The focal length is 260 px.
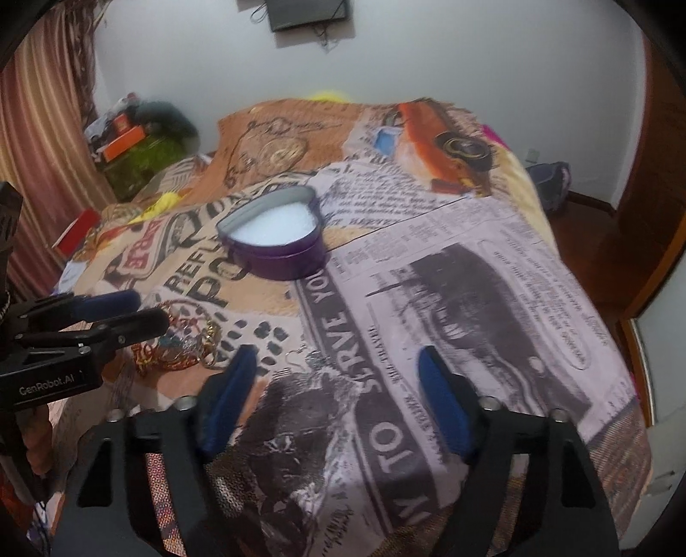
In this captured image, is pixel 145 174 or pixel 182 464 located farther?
pixel 145 174

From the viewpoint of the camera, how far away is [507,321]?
0.147 meters

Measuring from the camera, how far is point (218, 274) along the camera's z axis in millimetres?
222

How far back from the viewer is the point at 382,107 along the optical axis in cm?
68.8

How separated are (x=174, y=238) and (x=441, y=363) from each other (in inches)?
13.60

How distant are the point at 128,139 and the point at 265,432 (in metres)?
1.702

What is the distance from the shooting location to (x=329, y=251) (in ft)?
0.748

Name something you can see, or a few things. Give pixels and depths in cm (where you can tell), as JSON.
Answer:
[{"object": "red box", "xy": [77, 232]}, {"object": "tin", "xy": [283, 262], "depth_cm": 19.9}, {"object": "silver earring", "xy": [307, 358], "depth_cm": 15.3}, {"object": "curtain", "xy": [39, 142]}]

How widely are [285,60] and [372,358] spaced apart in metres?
1.534

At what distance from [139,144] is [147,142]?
2.62 inches

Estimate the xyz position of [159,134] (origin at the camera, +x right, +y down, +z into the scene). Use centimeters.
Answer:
(-109.3, -93.1, 119.6)

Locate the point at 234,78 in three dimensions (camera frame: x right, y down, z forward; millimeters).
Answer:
(-577, -1185, 1106)

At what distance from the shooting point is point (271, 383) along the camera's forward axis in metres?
0.138

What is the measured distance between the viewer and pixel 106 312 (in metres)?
0.144

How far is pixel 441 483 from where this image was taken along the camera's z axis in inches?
3.42

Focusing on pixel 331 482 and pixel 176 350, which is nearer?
pixel 331 482

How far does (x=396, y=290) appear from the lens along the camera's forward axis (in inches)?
7.14

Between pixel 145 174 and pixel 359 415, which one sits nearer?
pixel 359 415
